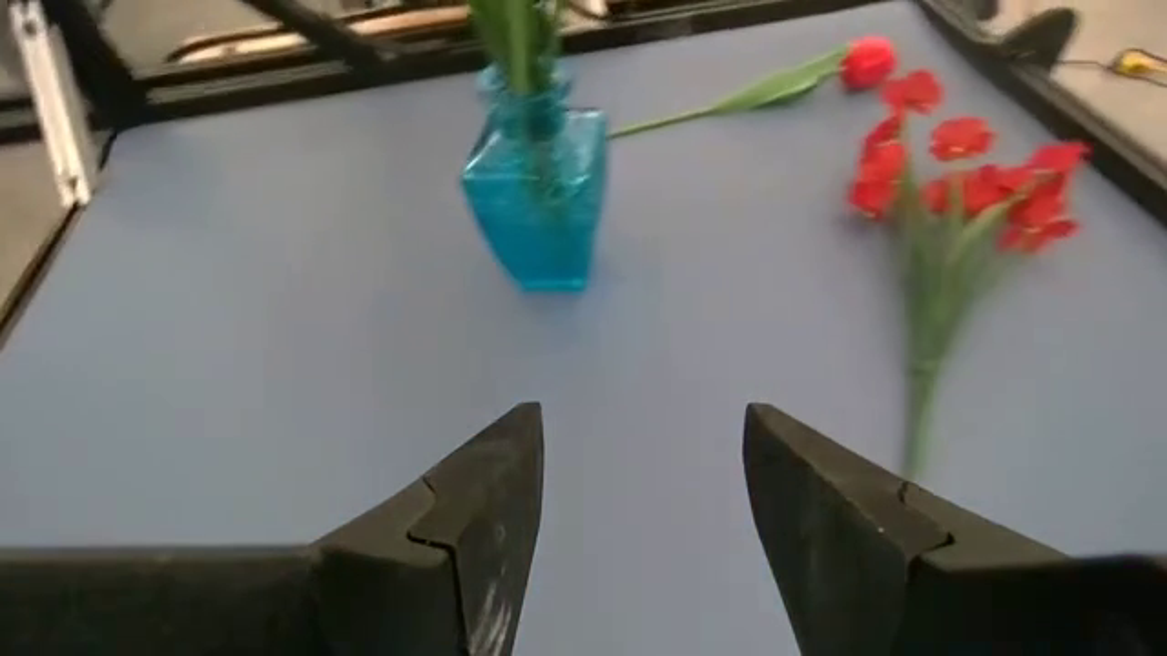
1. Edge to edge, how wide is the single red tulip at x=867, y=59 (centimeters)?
4.2 centimeters.
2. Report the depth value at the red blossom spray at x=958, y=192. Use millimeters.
363 millimeters.
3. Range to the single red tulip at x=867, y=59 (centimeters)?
46.2 centimeters.
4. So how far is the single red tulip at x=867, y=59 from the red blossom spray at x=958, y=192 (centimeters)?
16.3 centimeters.
